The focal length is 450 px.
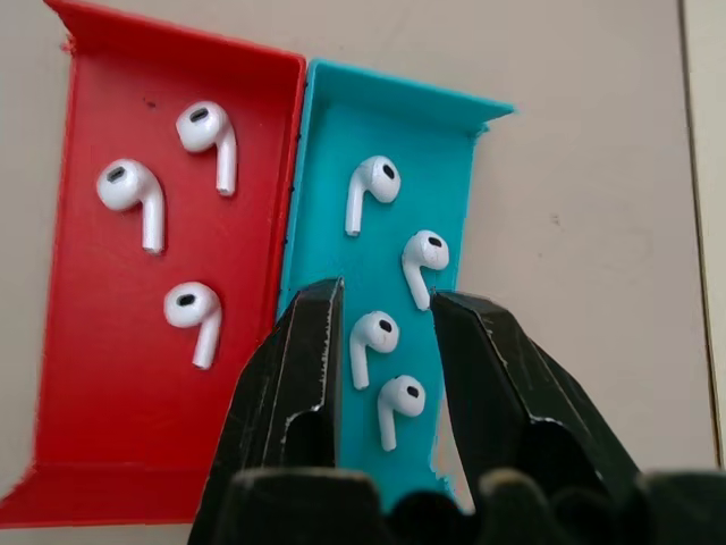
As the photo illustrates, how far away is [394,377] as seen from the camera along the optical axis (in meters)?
0.173

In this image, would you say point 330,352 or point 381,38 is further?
point 381,38

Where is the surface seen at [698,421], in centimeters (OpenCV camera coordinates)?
(16.6, 7.5, 21.8)

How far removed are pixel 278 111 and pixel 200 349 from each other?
0.285 feet

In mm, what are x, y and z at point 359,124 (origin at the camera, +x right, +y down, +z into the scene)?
(0, -53, 166)

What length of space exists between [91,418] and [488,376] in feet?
0.453

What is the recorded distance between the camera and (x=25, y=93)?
5.54 inches

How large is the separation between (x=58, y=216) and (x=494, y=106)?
0.149 meters

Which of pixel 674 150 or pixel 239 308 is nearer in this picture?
pixel 239 308

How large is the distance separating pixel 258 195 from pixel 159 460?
0.321ft

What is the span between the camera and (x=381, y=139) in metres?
0.168

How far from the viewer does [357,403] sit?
0.170 m

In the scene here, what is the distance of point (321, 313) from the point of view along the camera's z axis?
77 millimetres

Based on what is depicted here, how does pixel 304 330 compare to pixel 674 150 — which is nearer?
pixel 304 330

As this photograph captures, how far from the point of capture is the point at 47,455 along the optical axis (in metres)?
0.146

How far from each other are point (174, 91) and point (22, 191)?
0.058 metres

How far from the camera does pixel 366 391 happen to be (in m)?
0.171

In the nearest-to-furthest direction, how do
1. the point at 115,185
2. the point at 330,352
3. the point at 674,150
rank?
the point at 330,352, the point at 115,185, the point at 674,150

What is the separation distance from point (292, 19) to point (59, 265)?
0.115 m

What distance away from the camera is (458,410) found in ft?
0.271

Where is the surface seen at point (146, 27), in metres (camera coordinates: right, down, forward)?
(-0.060, -0.069, 0.127)

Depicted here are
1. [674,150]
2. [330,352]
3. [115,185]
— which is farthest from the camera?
[674,150]

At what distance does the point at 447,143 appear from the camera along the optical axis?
175 mm
